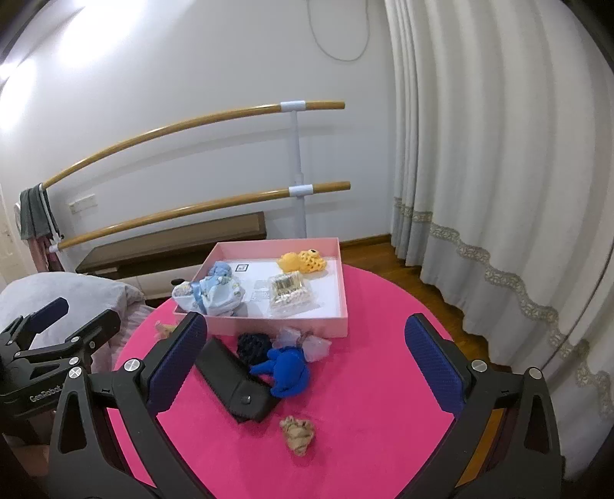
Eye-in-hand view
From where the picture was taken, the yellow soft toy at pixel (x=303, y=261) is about 45.4 centimetres away.
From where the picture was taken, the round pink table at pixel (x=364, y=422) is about 20.9 centimetres away.
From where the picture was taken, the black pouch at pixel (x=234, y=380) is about 25.0 centimetres away.
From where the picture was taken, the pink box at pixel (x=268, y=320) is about 31.4 centimetres away.
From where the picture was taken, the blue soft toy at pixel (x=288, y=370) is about 24.5 centimetres away.
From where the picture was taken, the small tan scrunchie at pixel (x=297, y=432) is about 18.6 centimetres away.
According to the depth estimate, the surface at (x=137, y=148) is 110.7 centimetres from the camera.
